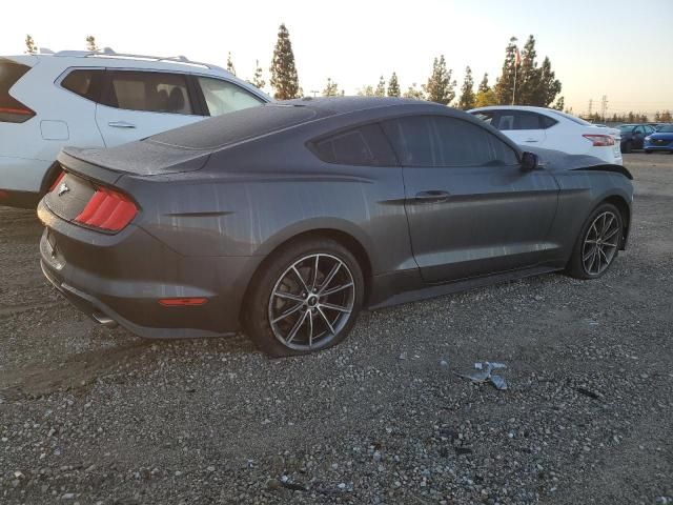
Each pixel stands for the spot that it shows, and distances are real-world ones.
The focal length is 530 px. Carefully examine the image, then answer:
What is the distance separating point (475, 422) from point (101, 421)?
179 centimetres

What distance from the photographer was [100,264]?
8.65ft

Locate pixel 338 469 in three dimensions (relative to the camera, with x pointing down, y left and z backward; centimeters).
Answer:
(91, -1, -220)

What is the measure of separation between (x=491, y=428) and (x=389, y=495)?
0.71 meters

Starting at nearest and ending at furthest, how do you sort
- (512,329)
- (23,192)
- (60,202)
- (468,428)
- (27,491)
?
(27,491) → (468,428) → (60,202) → (512,329) → (23,192)

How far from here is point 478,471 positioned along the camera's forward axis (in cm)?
221

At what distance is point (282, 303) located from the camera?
10.2 feet

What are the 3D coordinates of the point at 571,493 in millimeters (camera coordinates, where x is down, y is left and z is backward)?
(958, -933, -2096)

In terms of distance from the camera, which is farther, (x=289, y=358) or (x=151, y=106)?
(x=151, y=106)

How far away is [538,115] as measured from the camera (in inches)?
370

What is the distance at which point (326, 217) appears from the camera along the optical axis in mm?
3027

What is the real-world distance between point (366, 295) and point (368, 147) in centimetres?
94

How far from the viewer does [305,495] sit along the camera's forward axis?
2.05 m

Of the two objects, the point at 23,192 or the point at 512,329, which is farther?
the point at 23,192

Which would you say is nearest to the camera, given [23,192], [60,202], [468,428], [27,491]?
[27,491]

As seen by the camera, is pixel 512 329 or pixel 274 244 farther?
pixel 512 329

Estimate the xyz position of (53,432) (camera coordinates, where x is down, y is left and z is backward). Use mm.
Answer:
(810, 1273, -2371)

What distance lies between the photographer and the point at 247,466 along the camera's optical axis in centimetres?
221

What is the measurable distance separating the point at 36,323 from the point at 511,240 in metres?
3.44

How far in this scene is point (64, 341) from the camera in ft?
10.7

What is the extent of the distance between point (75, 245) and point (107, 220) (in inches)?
10.2

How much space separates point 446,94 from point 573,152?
5710cm

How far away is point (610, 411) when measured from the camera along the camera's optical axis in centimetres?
269
